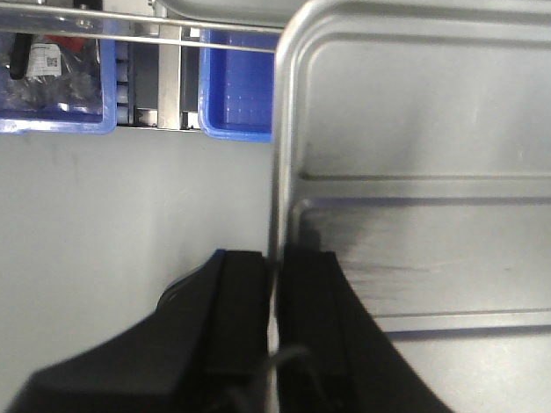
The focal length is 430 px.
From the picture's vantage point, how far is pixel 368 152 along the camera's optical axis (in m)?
0.127

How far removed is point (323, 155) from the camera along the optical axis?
0.125 meters

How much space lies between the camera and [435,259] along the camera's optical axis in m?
0.141

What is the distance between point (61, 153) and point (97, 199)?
120 mm

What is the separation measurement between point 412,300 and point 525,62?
0.260 feet

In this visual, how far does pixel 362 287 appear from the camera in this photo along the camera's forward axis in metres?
0.140

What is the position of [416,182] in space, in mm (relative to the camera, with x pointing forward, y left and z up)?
(132, -42, 7)

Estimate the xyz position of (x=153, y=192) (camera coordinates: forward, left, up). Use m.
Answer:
(0.930, 0.263, 0.029)

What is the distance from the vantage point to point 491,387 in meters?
0.158

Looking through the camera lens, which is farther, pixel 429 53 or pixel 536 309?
pixel 536 309

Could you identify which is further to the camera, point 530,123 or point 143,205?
point 143,205

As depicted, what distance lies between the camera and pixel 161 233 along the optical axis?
0.950m

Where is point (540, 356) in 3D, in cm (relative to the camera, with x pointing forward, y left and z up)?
(15.9, -9.4, -5.3)

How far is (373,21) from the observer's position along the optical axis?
0.112 m

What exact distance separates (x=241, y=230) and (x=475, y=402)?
875mm

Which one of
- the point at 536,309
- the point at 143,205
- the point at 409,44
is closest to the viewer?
the point at 409,44

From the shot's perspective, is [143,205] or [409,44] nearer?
[409,44]

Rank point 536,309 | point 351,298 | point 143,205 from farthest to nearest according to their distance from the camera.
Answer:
point 143,205
point 536,309
point 351,298

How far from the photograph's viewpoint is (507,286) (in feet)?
0.485

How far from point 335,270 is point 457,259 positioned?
0.057 metres

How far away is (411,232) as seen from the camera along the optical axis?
13.7cm

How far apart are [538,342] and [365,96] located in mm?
109

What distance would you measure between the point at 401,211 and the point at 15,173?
950mm
